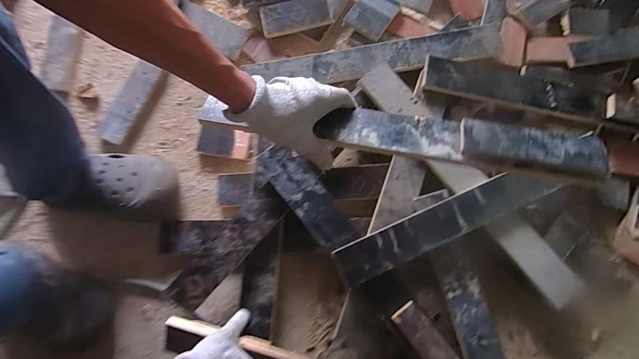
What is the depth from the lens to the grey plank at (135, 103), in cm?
67.0
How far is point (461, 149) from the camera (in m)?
0.396
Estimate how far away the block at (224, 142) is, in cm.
64.1
